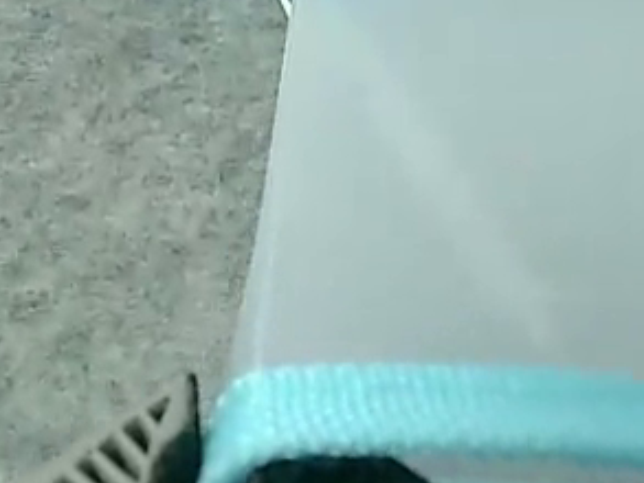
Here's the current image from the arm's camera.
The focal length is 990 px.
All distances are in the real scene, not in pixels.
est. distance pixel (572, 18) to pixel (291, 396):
15.5cm
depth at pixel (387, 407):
11.2cm
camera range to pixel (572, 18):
23.5cm
